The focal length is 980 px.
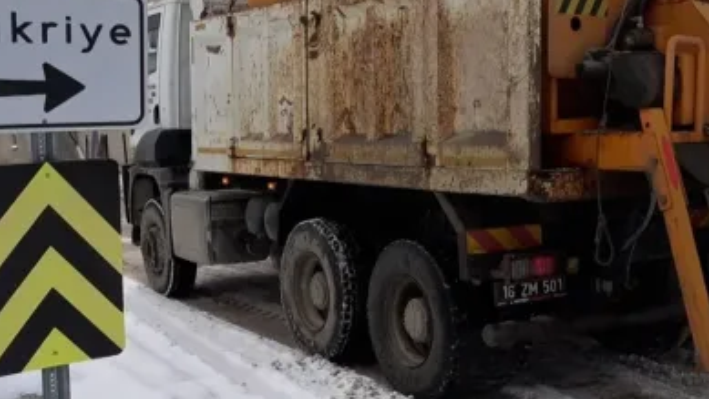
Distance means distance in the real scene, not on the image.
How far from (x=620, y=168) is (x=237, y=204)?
4521mm

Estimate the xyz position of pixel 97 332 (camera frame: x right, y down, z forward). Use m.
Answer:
(-0.92, 0.48, 3.69)

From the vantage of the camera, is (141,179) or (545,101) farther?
(141,179)

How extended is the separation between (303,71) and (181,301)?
334cm

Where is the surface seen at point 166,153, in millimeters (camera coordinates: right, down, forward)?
(-1796, -440, 9804)

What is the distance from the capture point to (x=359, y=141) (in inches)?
261

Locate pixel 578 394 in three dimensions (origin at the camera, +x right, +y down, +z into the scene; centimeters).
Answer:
(141, 123, 606)

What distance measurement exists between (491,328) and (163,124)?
16.9ft

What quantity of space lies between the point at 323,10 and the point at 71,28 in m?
3.51

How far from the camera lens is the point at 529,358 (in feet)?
22.9

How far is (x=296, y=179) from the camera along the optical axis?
769cm

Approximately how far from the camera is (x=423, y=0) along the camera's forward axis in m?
5.86

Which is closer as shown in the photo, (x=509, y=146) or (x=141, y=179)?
(x=509, y=146)

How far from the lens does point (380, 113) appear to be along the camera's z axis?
6.38 m

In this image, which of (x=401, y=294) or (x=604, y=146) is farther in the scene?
(x=401, y=294)

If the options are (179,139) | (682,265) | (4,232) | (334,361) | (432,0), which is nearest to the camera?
(4,232)

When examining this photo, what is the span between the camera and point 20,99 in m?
3.48

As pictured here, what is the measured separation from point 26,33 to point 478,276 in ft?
9.79

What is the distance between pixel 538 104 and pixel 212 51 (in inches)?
172

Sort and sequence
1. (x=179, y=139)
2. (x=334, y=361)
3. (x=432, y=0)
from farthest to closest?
(x=179, y=139) > (x=334, y=361) > (x=432, y=0)

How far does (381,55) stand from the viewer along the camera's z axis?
20.7 ft

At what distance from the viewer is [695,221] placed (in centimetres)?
550

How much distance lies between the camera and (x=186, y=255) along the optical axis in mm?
9144
